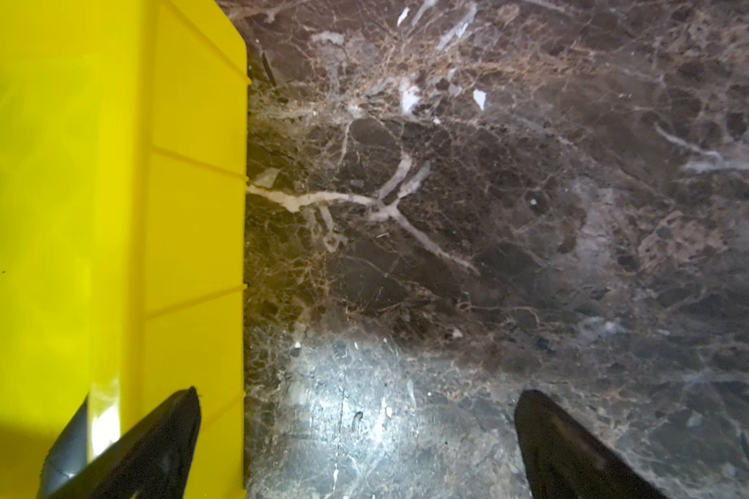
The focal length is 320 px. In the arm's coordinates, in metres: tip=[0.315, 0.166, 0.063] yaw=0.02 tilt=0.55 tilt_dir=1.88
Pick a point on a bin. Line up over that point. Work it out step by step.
Bin: pixel (77, 81)
Where the gripper would land: (369, 353)
Gap right in the image ≈ -0.146 m
Gap up in the image ≈ 0.122 m
Image right, in the arm's axes = (cos(yaw), sin(yaw)) = (cos(0.02), sin(0.02)) = (1.000, 0.020)
Image up, in the arm's axes = (-sin(yaw), cos(yaw)) = (-0.020, 1.000)
Move = gap right × image right + gap up × image up = -0.146 × (1.000, 0.020) + 0.122 × (-0.020, 1.000) = (-0.148, 0.119) m
Target = tip + move = (0.315, 0.166) + (-0.148, 0.119) = (0.167, 0.285) m
Length of the move = √((-0.148)² + 0.119²) = 0.190 m
Already lined up (within 0.02 m)? 0.190 ≥ 0.02, so no
